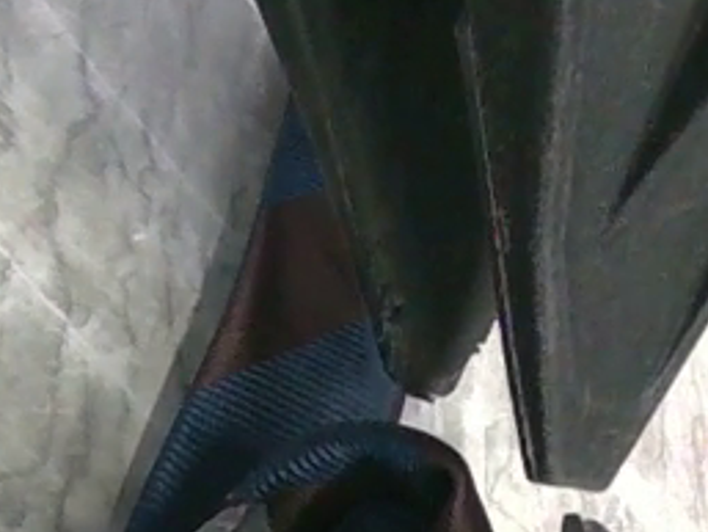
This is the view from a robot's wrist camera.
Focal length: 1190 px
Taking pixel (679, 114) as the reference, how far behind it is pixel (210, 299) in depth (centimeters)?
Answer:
6.3
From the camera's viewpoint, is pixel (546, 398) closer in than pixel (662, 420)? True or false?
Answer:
true
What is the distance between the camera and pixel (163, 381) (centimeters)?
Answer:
17.9
